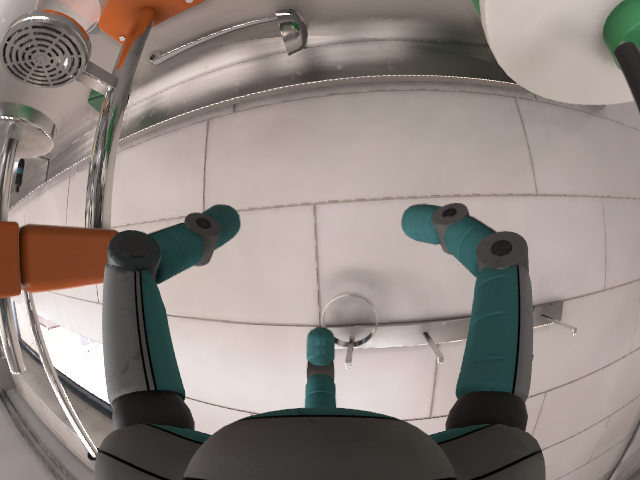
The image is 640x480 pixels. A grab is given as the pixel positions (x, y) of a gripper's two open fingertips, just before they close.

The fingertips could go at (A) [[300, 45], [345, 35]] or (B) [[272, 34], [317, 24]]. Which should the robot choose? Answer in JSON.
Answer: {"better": "B", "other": "finger_hits_object"}

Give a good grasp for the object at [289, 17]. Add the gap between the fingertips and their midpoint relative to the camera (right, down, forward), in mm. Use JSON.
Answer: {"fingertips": [[278, 34], [312, 26]], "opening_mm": 56, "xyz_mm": [-38, -322, 308]}

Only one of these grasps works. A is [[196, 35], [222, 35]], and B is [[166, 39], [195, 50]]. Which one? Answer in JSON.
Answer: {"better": "B", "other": "too_narrow"}

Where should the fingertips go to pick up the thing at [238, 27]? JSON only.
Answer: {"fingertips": [[195, 28], [208, 45]]}

